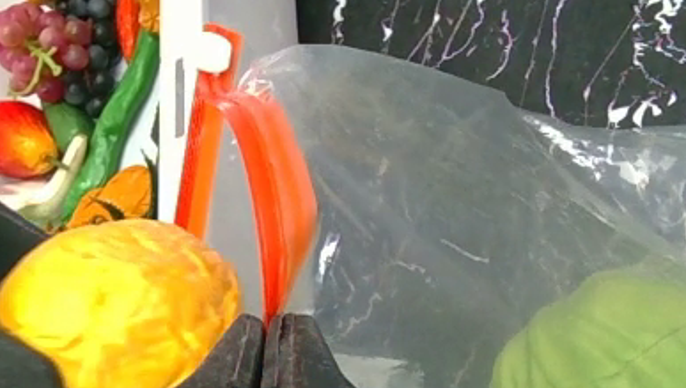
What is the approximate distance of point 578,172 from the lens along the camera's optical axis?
375 mm

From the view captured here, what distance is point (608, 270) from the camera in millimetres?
354

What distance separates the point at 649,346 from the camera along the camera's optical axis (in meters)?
0.32

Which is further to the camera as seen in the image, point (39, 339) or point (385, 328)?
point (385, 328)

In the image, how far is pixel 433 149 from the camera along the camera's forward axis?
41.5cm

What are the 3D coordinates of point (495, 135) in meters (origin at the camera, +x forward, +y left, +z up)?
(0.403, -0.078, 0.030)

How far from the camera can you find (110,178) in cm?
52.9

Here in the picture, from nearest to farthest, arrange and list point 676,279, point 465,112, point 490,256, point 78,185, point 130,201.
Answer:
point 676,279
point 490,256
point 465,112
point 130,201
point 78,185

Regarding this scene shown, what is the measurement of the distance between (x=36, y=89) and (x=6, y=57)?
0.100ft

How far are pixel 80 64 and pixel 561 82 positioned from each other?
1.080 ft

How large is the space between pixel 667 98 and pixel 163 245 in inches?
10.67

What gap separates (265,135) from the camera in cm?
17.4

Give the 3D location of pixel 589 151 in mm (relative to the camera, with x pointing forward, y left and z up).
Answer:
(375, -118, 20)

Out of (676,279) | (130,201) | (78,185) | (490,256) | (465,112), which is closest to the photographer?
(676,279)

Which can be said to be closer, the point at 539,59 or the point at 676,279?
the point at 676,279

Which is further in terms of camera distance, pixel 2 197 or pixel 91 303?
pixel 2 197

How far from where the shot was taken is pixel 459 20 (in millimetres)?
435

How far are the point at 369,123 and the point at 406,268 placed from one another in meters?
0.09

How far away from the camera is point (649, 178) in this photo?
1.176 ft

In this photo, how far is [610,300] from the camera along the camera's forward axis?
338 millimetres

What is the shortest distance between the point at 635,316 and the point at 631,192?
62 millimetres

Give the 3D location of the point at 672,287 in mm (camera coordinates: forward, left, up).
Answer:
(337, -143, -41)

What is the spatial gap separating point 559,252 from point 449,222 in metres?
0.06
